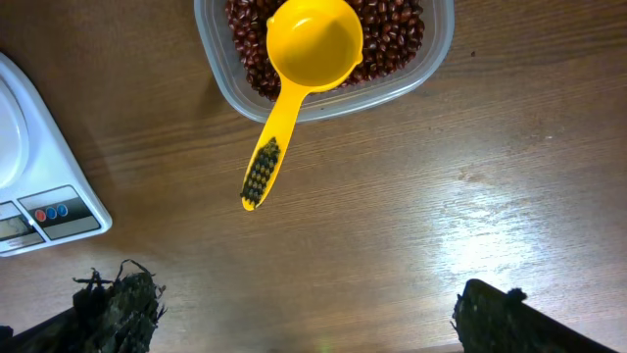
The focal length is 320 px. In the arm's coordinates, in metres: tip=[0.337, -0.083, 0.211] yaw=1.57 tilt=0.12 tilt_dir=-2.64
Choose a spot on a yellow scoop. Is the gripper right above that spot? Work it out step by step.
Yellow scoop: at (314, 40)
Spot straight below the gripper: (325, 139)
Offset right in the image ~ -0.007 m
Offset up in the image ~ 0.083 m
Image right, in the arm's axes = (cos(yaw), sin(yaw)) = (cos(1.57), sin(1.57)) = (0.001, 1.000)
Image up, in the arm's axes = (-sin(yaw), cos(yaw)) = (-1.000, 0.001)
Move = offset right * image right + offset up * image up = -0.007 * (0.001, 1.000) + 0.083 * (-1.000, 0.001) = (-0.083, -0.007) m
Target = tip + move = (0.337, -0.083) + (-0.083, -0.007) = (0.254, -0.090) m
Distance to move = sqrt((-0.083)**2 + (-0.007)**2) = 0.083 m
Lined up (within 0.02 m)? 0.083 >= 0.02, so no
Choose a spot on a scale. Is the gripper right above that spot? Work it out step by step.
Scale: at (53, 212)
Spot straight below the gripper: (325, 139)
Offset right in the image ~ -0.286 m
Offset up in the image ~ -0.079 m
Image right, in the arm's axes = (cos(yaw), sin(yaw)) = (cos(1.57), sin(1.57)) = (0.001, 1.000)
Image up, in the arm's axes = (-sin(yaw), cos(yaw)) = (-1.000, 0.001)
Move = offset right * image right + offset up * image up = -0.286 * (0.001, 1.000) + (-0.079) * (-1.000, 0.001) = (0.079, -0.286) m
Target = tip + move = (0.337, -0.083) + (0.079, -0.286) = (0.416, -0.369) m
Distance to move = sqrt(0.079**2 + (-0.286)**2) = 0.297 m
Lined up (within 0.02 m)? 0.297 >= 0.02, so no
